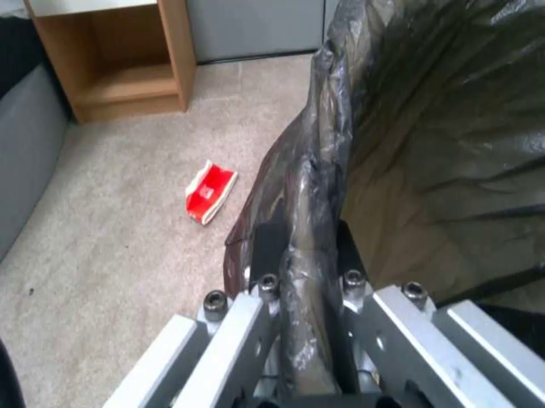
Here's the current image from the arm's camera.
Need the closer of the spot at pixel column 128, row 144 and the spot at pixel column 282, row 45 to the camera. the spot at pixel column 128, row 144
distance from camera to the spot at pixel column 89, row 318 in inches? about 21.9 inches
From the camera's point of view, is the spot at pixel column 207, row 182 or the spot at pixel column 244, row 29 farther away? the spot at pixel column 244, row 29
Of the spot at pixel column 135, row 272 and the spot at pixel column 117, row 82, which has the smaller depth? the spot at pixel column 135, row 272
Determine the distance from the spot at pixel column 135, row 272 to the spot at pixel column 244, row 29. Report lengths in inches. about 35.4 inches
